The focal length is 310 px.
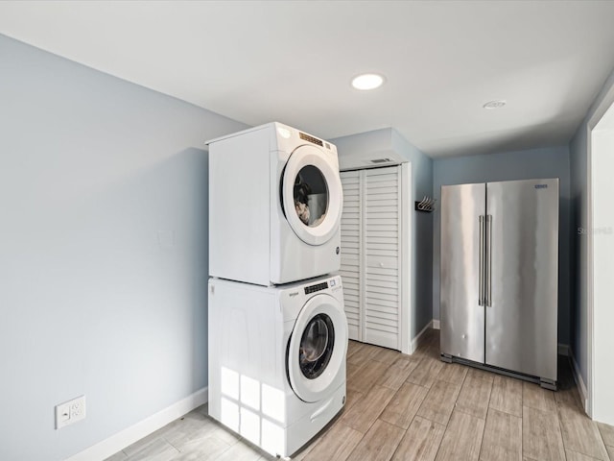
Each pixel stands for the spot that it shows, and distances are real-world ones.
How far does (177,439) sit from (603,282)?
2.88 meters

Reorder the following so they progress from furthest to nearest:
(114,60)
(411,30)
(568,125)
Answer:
(568,125) → (114,60) → (411,30)

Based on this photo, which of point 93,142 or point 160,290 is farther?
point 160,290

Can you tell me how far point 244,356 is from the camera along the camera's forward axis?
1816mm

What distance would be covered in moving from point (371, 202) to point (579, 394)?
2.27m

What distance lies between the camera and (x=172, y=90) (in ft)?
6.38

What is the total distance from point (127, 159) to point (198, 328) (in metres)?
1.23

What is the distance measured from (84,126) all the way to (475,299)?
3.14 meters

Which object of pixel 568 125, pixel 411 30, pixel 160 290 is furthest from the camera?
pixel 568 125

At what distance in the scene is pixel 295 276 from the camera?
176 cm

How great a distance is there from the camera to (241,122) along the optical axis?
99.7 inches

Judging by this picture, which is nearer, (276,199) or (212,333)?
(276,199)

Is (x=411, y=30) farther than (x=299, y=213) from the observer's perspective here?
No

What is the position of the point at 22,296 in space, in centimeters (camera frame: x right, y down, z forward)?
(-133, 31, 143)

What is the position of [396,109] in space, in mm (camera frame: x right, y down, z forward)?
(646, -873, 2199)

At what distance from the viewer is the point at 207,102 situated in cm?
212

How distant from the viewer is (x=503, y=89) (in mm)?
1887

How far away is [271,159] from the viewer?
1.67 m

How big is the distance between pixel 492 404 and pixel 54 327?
9.22 feet

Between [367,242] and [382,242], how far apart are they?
0.16m

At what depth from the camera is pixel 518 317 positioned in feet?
8.39

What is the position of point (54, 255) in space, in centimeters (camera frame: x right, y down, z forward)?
(-127, 13, 153)

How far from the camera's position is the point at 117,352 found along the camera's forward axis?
1.77 meters
